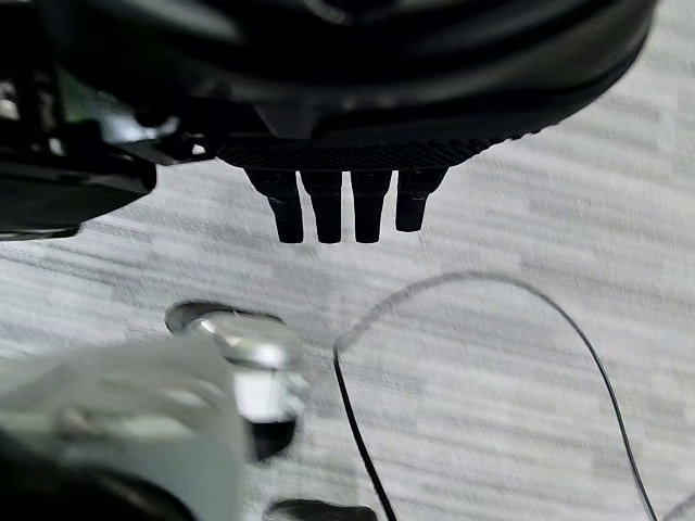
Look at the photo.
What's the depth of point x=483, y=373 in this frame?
~0.590 m

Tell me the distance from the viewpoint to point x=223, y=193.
~0.627 m

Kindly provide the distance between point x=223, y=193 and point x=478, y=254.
~0.493 m

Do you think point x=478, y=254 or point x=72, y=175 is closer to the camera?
point x=72, y=175

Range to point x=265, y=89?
~0.051 m

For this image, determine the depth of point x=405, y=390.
~0.578 m

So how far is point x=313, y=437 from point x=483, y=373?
~0.326 m

